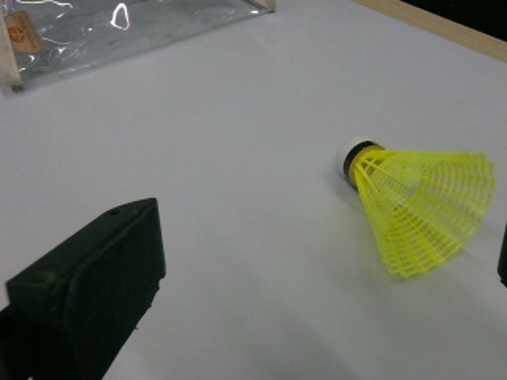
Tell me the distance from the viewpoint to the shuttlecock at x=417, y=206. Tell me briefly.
The distance between the lens and the shuttlecock at x=417, y=206 is 0.189 m.
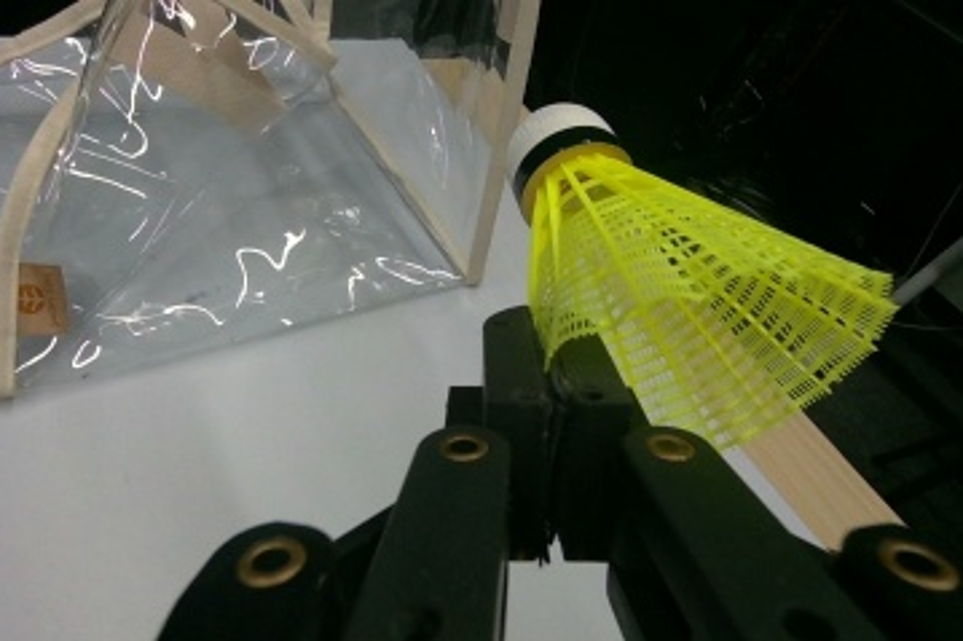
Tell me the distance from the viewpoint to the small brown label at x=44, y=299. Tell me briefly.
The distance between the lens and the small brown label at x=44, y=299 is 0.254 m.
